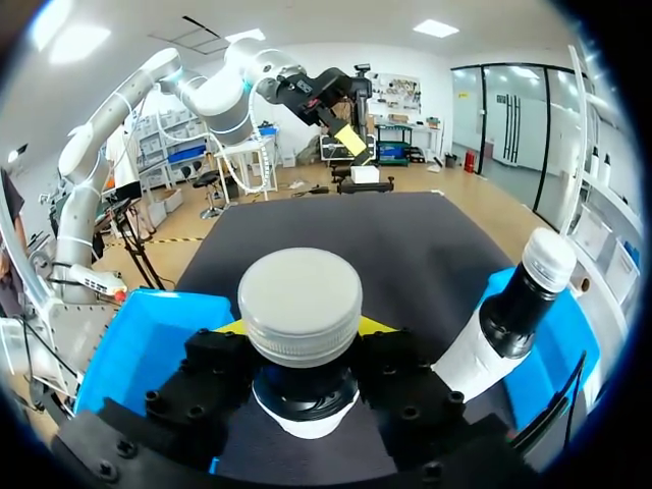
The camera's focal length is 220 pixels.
Am I right that pixel [394, 88] is closer to the camera than pixel [483, 232], or not? No.
Am I right that pixel [303, 57] is closer to the camera than pixel [465, 141], or not? Yes.
Am I right that pixel [477, 329] is closer to the camera than pixel [144, 252], or not? Yes.
Checking: how far is pixel [254, 174] from my camera right now? Measure in metres. Number only. 3.20
How far does pixel [394, 88] sit from pixel [144, 252]? Measure in metres. Number only. 4.63
Tell me how far it is between pixel [483, 232] and pixel [254, 174]. Measure in metres. Number only. 3.26
